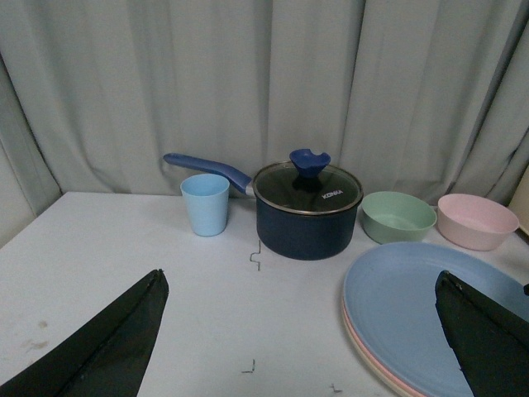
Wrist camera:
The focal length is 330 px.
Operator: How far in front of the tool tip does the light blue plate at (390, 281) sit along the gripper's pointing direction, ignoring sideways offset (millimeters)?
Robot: 254 mm
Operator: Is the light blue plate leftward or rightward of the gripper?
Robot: right
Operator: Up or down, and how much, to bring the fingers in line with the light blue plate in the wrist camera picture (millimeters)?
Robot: down 244 mm
